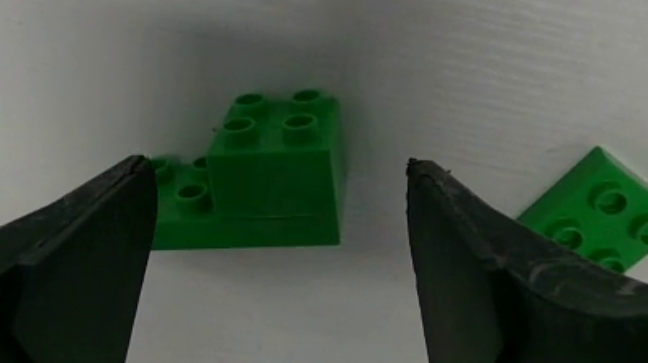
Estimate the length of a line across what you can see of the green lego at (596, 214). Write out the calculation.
Real size ≈ 3.3 cm
Edges: (561, 179), (641, 259)
Apparent size = √((641 − 561)² + (259 − 179)²) = 113 px
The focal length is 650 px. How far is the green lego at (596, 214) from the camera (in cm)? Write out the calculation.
Depth = focal length × real size ÷ apparent size = 650 × 3.3 ÷ 113 = 19.0 cm
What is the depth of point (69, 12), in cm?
18.3
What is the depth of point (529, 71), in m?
0.176
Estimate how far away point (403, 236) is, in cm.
20.2
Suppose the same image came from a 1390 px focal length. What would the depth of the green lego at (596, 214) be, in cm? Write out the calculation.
Depth = focal length × real size ÷ apparent size = 1390 × 3.3 ÷ 113 = 40.6 cm
